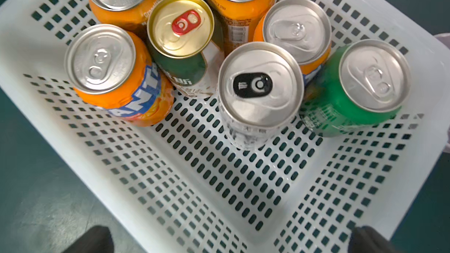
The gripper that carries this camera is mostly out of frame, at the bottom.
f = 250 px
Prompt: What's the camera's distance to the white perforated basket at (244, 221), in millimeters?
Response: 271mm

Prompt: Looking at the image, how far left or right of the fingertips is the white perforated basket at (244, 221), in millimeters?
Response: Right: 20mm

